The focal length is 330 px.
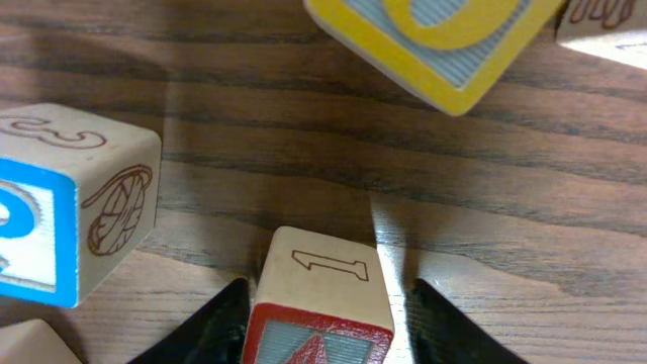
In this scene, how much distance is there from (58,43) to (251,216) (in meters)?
0.06

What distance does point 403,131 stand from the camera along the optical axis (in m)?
0.08

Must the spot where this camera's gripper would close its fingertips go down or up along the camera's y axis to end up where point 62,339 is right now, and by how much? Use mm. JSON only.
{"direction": "down", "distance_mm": 19}

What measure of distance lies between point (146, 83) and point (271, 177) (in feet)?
0.12

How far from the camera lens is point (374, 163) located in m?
0.08

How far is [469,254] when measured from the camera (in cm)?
9.4

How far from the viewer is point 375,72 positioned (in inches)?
3.01

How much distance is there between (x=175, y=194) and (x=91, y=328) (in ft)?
0.20

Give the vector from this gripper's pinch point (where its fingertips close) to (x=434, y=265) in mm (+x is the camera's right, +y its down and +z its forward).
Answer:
(33, -9, 1)

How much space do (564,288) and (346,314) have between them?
0.245ft

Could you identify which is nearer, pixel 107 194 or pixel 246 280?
pixel 107 194

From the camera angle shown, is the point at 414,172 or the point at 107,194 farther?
the point at 414,172

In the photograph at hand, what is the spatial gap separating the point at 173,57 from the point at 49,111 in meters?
0.03

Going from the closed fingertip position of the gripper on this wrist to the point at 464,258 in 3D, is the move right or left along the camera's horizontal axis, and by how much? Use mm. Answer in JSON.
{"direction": "right", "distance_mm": 41}

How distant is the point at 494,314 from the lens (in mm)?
102

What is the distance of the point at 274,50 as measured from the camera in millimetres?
75

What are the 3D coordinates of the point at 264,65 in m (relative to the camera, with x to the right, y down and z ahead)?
(-0.014, -0.027, 0.076)

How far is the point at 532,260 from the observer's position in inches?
3.72

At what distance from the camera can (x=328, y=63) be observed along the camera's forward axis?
2.98 inches

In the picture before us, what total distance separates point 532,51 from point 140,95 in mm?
92

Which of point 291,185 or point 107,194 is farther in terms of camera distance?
point 291,185

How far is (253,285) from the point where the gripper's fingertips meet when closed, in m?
0.02

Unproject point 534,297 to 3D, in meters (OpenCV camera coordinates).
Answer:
(0.064, 0.035, 0.100)

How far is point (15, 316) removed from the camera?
4.17 inches

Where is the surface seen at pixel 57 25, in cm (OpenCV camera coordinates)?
(-6.1, -3.5, 7.4)
